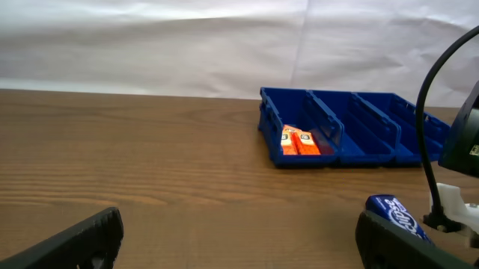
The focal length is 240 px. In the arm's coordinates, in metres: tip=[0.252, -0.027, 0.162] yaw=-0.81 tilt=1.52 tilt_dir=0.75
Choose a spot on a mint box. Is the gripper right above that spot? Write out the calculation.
Mint box: pixel (395, 215)
Going straight down, the gripper lands: below the image
Error right in the image: about 0.202 m
Error up in the image: about 0.151 m
Image right, in the arm's axes = (cos(yaw), sin(yaw)) = (cos(-0.81), sin(-0.81)) = (0.689, -0.724)
Image up, in the arm's axes = (-sin(yaw), cos(yaw)) = (0.724, 0.689)
Move = error right * image right + error up * image up = 0.202 * (0.689, -0.724) + 0.151 * (0.724, 0.689) = (0.249, -0.042) m
New position = tip + move = (0.252, -0.027) + (0.249, -0.042) = (0.501, -0.069) m
Length of the move = sqrt(0.249^2 + (-0.042)^2) = 0.253 m
Lined up (within 0.02 m)? 0.253 >= 0.02, so no
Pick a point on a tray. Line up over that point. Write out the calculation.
Tray: pixel (300, 112)
Going straight down, the gripper lands: below the image
Error right in the image: about 0.122 m
Error up in the image: about 0.393 m
Image right, in the arm's axes = (cos(yaw), sin(yaw)) = (cos(-0.81), sin(-0.81)) = (0.689, -0.724)
Image up, in the arm's axes = (-sin(yaw), cos(yaw)) = (0.724, 0.689)
Move = error right * image right + error up * image up = 0.122 * (0.689, -0.724) + 0.393 * (0.724, 0.689) = (0.369, 0.182) m
New position = tip + move = (0.252, -0.027) + (0.369, 0.182) = (0.621, 0.155) m
Length of the move = sqrt(0.369^2 + 0.182^2) = 0.411 m
Lined up to begin with (within 0.02 m)? 0.411 >= 0.02, so no
